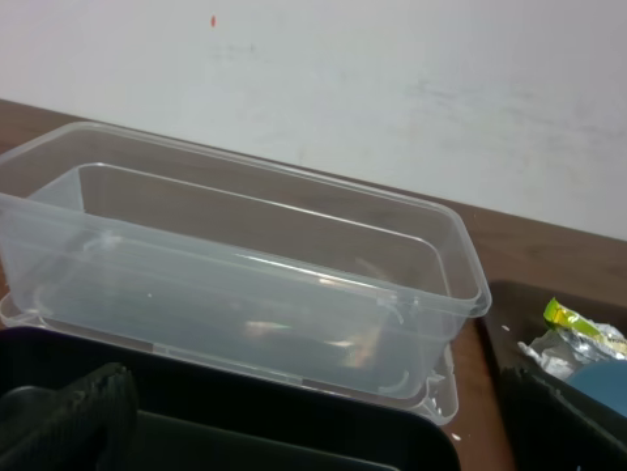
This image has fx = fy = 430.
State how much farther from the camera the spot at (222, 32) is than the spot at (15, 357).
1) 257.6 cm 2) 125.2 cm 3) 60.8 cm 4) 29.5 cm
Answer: 4)
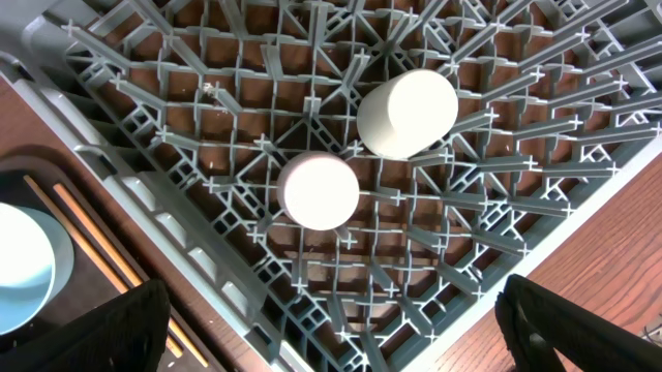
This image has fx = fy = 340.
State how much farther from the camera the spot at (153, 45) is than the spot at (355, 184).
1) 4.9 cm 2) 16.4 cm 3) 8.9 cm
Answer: 3)
